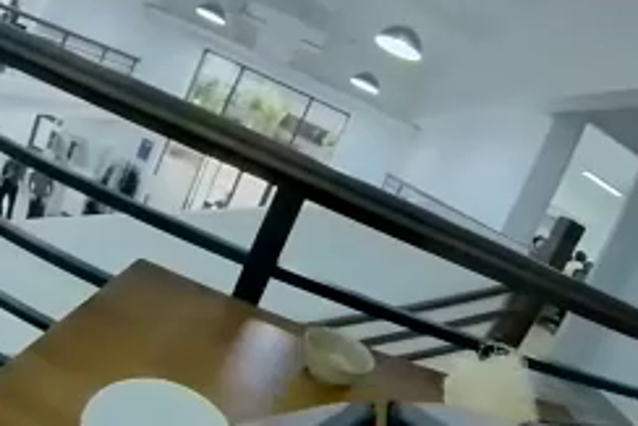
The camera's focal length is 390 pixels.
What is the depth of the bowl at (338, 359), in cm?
64.2
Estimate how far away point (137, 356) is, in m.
0.436
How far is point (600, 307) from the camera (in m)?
0.922
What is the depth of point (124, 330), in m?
0.468
